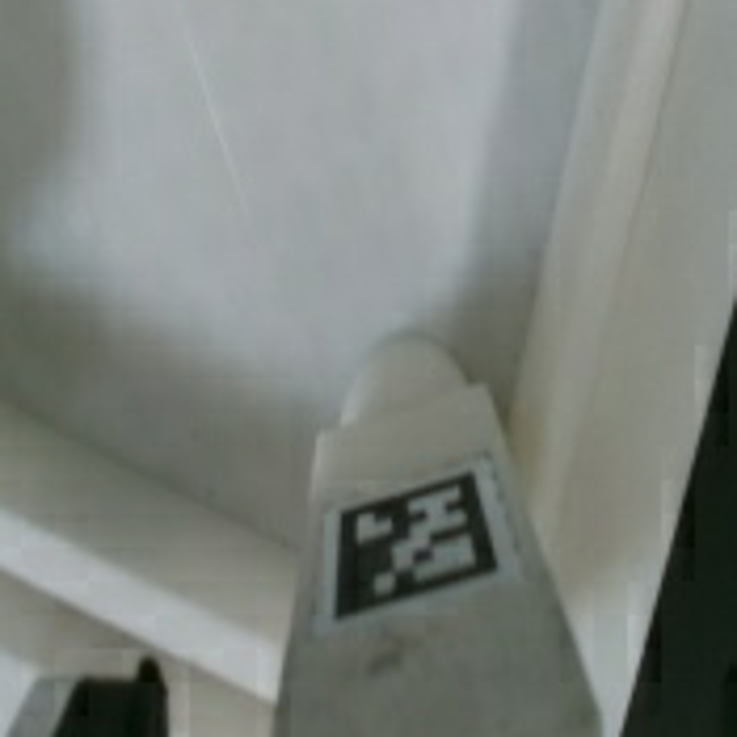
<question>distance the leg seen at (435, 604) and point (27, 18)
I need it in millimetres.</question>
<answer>Approx. 112 millimetres.</answer>
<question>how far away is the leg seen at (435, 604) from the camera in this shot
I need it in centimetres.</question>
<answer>Approx. 7.7 centimetres.</answer>
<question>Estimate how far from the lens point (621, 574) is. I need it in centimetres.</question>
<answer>Approx. 12.5 centimetres.</answer>
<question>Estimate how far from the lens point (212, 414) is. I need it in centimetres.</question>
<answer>Approx. 14.9 centimetres.</answer>
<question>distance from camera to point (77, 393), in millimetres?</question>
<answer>Approx. 149 millimetres.</answer>
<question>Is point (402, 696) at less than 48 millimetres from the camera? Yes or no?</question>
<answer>No.</answer>
